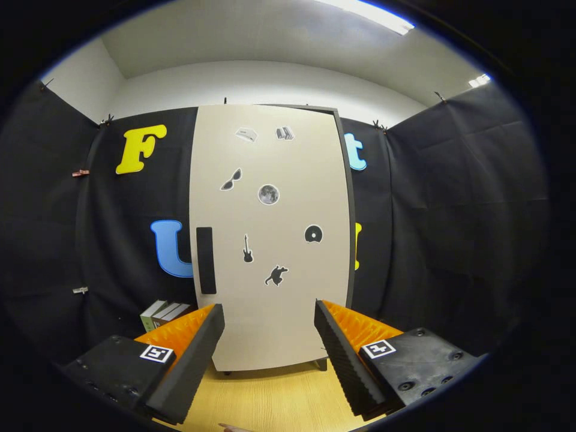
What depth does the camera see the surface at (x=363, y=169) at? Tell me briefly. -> Its depth is about 104.0 cm.
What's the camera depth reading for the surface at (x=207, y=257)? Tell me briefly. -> Looks like 33.7 cm.
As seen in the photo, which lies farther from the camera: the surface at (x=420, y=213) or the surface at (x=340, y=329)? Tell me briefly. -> The surface at (x=420, y=213), it's more distant.
